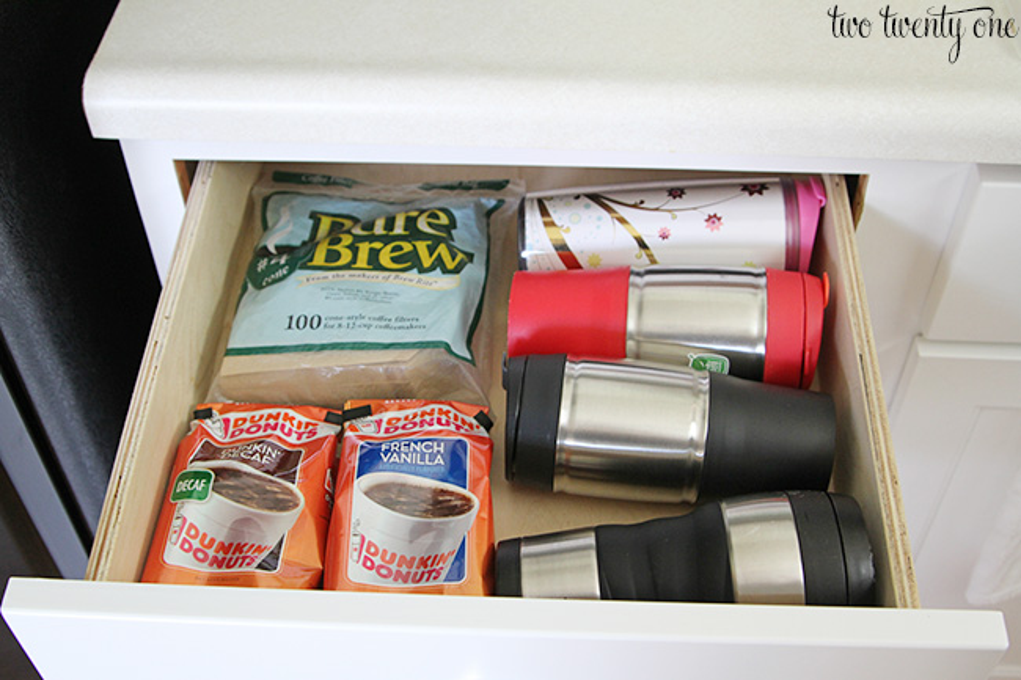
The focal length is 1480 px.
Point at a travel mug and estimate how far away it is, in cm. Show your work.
Position in the image: (706, 555)
Endpoints: (498, 567), (869, 545)
Size in the image = √((869 − 498)² + (567 − 545)²) = 372 px
True size ≈ 19.1 cm
Distance = focal length × true size ÷ size in the image = 1480 × 19.1 ÷ 372 = 76.0 cm
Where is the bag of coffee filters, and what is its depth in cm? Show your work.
Position in the image: (363, 291)
Endpoints: (222, 363), (511, 222)
Size in the image = √((511 − 222)² + (363 − 222)²) = 322 px
True size ≈ 20.1 cm
Distance = focal length × true size ÷ size in the image = 1480 × 20.1 ÷ 322 = 92.4 cm
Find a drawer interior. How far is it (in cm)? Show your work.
Position in the image: (514, 508)
Endpoints: (150, 350), (878, 394)
Size in the image = √((878 − 150)² + (394 − 350)²) = 729 px
True size ≈ 41.9 cm
Distance = focal length × true size ÷ size in the image = 1480 × 41.9 ÷ 729 = 85.1 cm
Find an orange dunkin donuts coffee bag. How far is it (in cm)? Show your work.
Position in the image: (248, 498)
Endpoints: (186, 583), (314, 407)
Size in the image = √((314 − 186)² + (583 − 407)²) = 218 px
True size ≈ 12.0 cm
Distance = focal length × true size ÷ size in the image = 1480 × 12.0 ÷ 218 = 81.5 cm
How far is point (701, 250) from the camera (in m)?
0.910
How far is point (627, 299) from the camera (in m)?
0.869
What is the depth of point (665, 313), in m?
0.861
